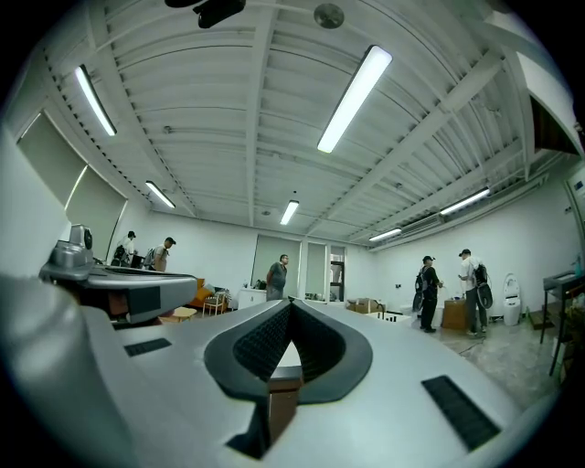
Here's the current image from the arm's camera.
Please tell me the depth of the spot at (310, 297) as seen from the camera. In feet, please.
The spot at (310, 297) has a depth from the camera of 14.4 ft.

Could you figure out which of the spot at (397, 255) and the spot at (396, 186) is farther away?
Of the spot at (397, 255) and the spot at (396, 186), the camera is farther from the spot at (397, 255).

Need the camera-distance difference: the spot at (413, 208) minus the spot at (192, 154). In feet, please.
The range offset of the spot at (413, 208) beyond the spot at (192, 154) is 2.4 ft.

